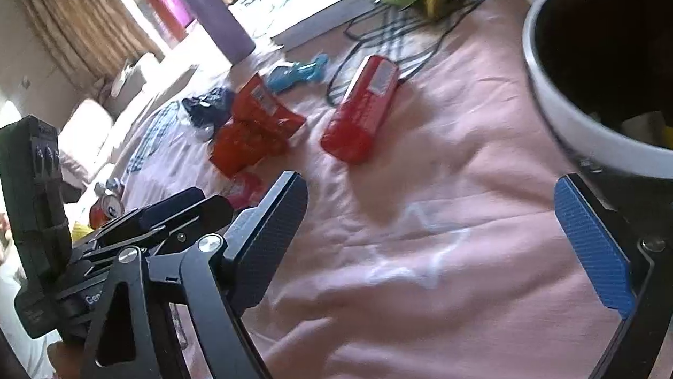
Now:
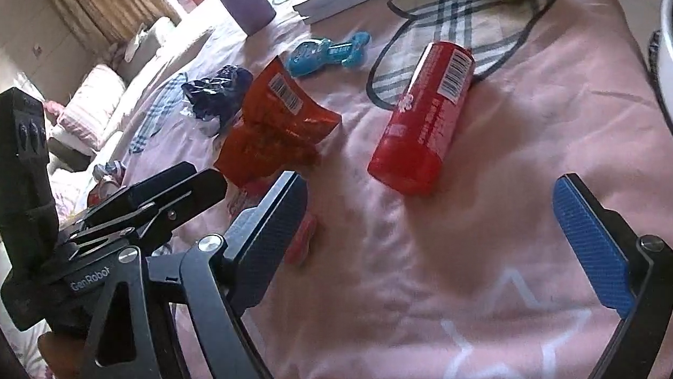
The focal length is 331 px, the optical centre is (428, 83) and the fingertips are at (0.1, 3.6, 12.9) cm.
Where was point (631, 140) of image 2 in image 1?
[500, 108]
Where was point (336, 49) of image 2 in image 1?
[303, 69]
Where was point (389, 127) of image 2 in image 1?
[334, 115]
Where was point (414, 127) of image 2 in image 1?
[350, 113]
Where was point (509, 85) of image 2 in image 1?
[424, 82]
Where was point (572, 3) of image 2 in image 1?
[475, 18]
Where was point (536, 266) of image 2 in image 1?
[432, 201]
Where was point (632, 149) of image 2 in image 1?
[500, 113]
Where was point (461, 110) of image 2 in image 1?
[388, 102]
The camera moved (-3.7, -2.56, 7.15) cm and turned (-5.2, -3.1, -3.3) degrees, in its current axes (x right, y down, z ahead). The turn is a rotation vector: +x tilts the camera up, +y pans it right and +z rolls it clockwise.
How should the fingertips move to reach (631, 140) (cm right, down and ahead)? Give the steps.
Match in image 1: (500, 108)
Lens distortion: too large to triangulate
Depth by eye ~ 12.9 cm
Right of the camera ~ 9.3 cm
Down from the camera ~ 2.6 cm
Offset = (right, down, depth) - fingertips = (9.3, 2.6, 12.9) - (0.1, 3.6, 12.9) = (9.2, -1.0, 0.0) cm
Between the fingers? no
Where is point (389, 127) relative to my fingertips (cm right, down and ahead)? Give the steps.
Match in image 1: (334, 115)
Lens distortion: small
Without the rotation = (334, 115) rotated by (5.2, 3.1, 3.3) degrees = (353, 80)
Disparity in y = 80 - 127 = -47 px
Pixels from centre = 80 - 83 = -3 px
Depth = (focal length * move down - pixels from centre * move ahead) / disparity = (331 * (-2.56) - (-3) * 7.15) / (-47) = (-847.36 - (-21.45)) / (-47) = -825.91 / (-47) = 17.6 cm
Right of the camera = (x - centre x) * depth / focal length = (389 - 428) * 17.6 / 331 = -2.1 cm
Down from the camera = (y - centre y) * depth / focal length = (127 - 83) * 17.6 / 331 = 2.3 cm
Offset = (right, down, depth) - fingertips = (-2.1, 2.3, 17.6) - (0.1, 3.6, 12.9) = (-2.2, -1.3, 4.7) cm
Between the fingers? no
